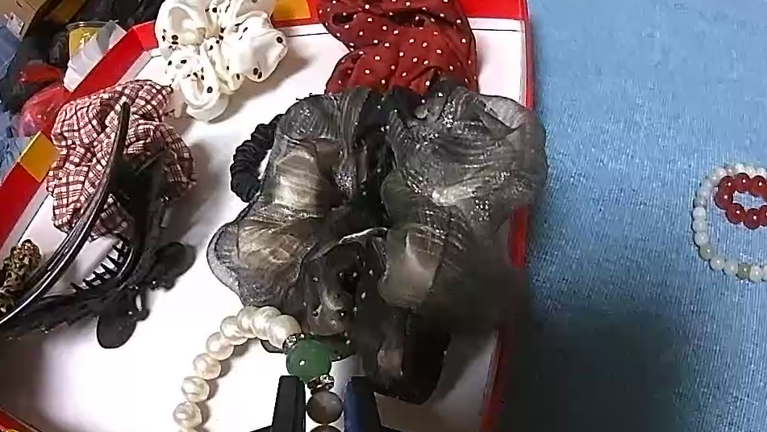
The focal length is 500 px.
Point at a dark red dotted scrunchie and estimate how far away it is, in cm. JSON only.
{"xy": [404, 27], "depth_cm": 19.2}
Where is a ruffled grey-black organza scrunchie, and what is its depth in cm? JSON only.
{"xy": [386, 199], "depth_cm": 11.6}
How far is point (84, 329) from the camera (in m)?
0.197
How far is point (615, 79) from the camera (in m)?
0.196
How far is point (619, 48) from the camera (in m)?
0.207
